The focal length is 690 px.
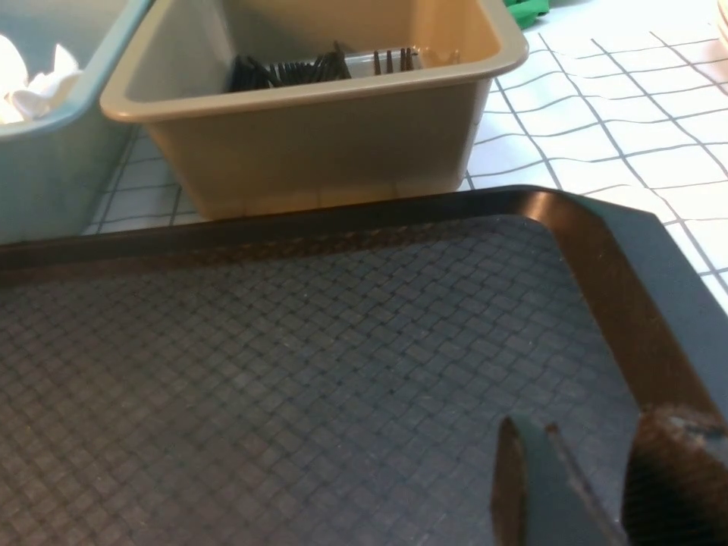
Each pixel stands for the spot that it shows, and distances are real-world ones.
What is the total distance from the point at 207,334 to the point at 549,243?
192 mm

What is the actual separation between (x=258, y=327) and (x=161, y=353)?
0.051 m

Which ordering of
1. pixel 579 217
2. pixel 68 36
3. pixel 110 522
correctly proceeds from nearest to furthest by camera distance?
pixel 110 522 → pixel 579 217 → pixel 68 36

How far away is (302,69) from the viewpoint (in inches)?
24.82

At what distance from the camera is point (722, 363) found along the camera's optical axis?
26.7 cm

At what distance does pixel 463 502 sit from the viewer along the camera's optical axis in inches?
10.36

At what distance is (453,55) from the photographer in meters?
0.531

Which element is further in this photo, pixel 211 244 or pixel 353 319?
pixel 211 244

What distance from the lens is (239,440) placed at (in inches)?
11.72

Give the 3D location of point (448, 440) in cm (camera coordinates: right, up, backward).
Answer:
(3.5, -7.0, -28.6)

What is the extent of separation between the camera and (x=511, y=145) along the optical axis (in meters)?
0.480

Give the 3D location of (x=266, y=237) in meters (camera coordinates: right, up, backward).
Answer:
(-0.059, 0.021, -0.416)

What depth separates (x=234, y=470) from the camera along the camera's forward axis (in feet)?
0.935

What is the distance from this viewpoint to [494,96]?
0.541m

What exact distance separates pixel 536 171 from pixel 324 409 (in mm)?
232

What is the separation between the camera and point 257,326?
1.170ft

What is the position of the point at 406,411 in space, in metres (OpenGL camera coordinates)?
(0.018, -0.061, -0.301)

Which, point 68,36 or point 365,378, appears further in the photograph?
point 68,36

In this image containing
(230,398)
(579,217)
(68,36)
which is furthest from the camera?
(68,36)

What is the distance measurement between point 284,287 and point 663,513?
29.4 centimetres

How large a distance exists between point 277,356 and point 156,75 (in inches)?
8.65

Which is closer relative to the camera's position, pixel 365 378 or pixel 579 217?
pixel 365 378

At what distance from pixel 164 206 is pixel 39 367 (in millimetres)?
156
